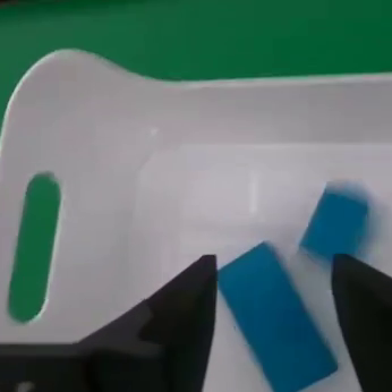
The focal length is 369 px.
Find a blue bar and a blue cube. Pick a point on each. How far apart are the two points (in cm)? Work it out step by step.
Blue bar: pixel (275, 323), depth ≈ 15.2 cm
Blue cube: pixel (337, 221), depth ≈ 14.8 cm
Difference in the image plane ≈ 4.9 cm
Depth difference = 15.2 − 14.8 = 0.4 cm
Total distance = √(difference in the image plane² + depth difference²) = √(4.9² + 0.4²) = 4.9 cm
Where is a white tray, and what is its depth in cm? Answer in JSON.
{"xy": [78, 126], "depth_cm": 14.8}
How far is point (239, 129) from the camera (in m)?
0.169
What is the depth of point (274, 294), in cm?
15.6
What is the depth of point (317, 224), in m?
0.149
